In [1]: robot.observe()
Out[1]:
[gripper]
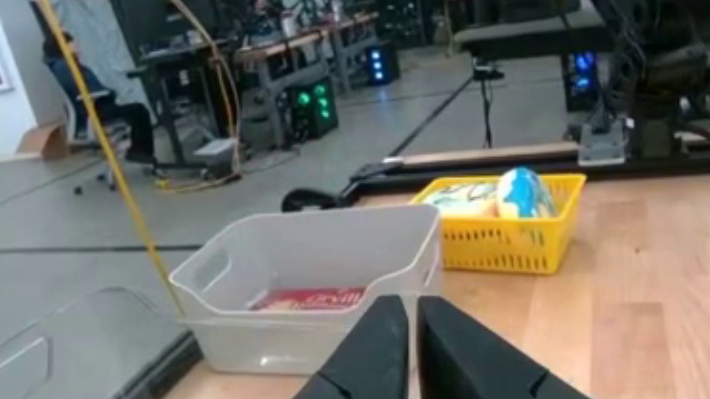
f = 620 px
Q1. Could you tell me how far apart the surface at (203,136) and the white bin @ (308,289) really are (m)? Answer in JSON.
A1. {"estimate_m": 4.281}

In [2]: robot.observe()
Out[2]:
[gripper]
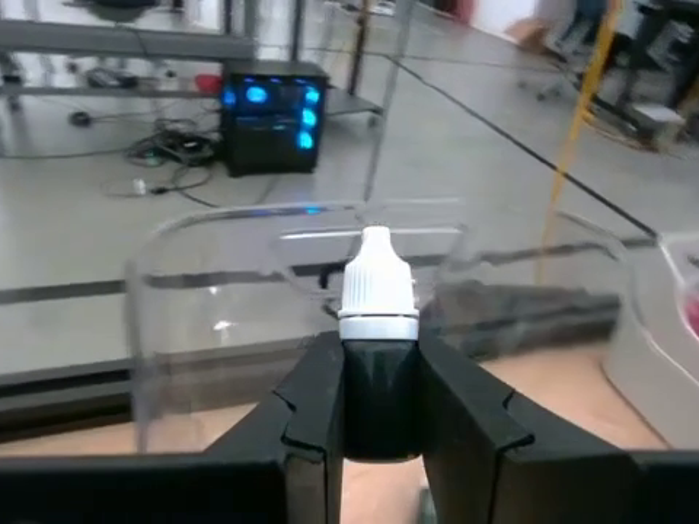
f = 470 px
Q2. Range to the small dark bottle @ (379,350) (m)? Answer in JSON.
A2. {"estimate_m": 0.094}

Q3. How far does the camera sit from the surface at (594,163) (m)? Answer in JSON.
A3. {"estimate_m": 3.020}

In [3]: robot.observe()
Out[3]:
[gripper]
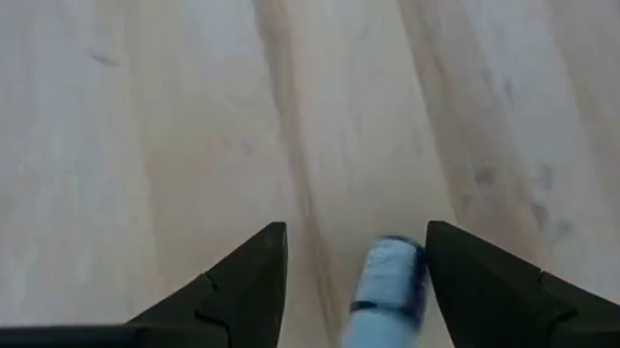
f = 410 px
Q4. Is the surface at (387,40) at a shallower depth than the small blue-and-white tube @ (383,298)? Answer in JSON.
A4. {"estimate": false}

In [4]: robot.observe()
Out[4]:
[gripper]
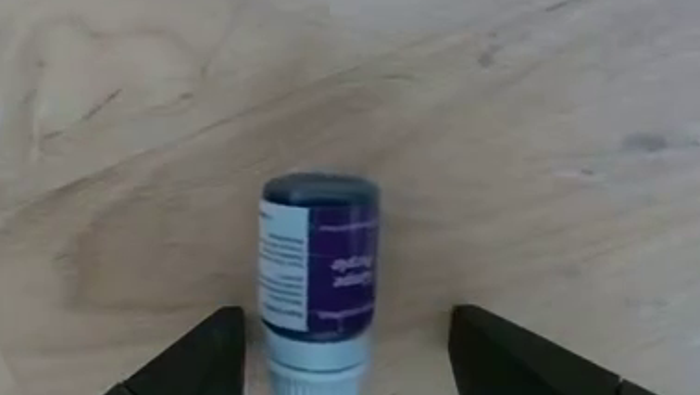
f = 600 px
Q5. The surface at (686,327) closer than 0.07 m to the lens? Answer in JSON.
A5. {"estimate": false}

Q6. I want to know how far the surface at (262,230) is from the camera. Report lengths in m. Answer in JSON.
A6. {"estimate_m": 0.099}

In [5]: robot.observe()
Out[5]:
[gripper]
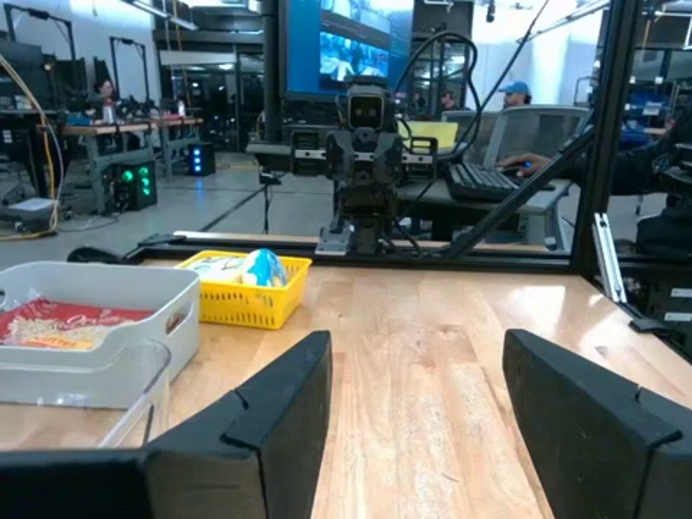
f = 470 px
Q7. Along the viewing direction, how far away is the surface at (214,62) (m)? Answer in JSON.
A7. {"estimate_m": 5.026}

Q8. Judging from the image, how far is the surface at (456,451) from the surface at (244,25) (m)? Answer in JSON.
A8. {"estimate_m": 5.406}

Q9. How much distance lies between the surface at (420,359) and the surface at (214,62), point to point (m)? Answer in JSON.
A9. {"estimate_m": 5.251}

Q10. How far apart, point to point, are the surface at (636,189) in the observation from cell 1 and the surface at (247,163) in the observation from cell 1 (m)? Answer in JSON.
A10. {"estimate_m": 3.993}

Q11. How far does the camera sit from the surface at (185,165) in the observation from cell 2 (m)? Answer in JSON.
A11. {"estimate_m": 2.219}

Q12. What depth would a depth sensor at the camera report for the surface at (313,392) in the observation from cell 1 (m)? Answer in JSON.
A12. {"estimate_m": 0.070}

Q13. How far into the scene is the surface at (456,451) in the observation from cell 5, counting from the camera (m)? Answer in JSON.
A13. {"estimate_m": 0.350}

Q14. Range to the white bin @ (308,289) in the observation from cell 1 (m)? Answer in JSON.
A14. {"estimate_m": 0.558}

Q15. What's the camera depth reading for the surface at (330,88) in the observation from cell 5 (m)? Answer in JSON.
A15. {"estimate_m": 1.234}

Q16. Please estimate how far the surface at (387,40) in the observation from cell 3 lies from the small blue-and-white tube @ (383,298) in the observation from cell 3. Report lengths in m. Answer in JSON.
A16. {"estimate_m": 0.080}

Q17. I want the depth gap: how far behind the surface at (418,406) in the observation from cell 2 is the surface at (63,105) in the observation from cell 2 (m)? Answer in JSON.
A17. {"estimate_m": 2.502}

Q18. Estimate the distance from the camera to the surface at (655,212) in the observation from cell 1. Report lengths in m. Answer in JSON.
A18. {"estimate_m": 0.595}

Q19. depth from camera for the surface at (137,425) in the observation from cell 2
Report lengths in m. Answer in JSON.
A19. {"estimate_m": 0.196}

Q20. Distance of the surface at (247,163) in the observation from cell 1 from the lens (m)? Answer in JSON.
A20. {"estimate_m": 4.490}

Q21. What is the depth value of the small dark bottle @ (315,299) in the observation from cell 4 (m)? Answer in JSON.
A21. {"estimate_m": 0.097}

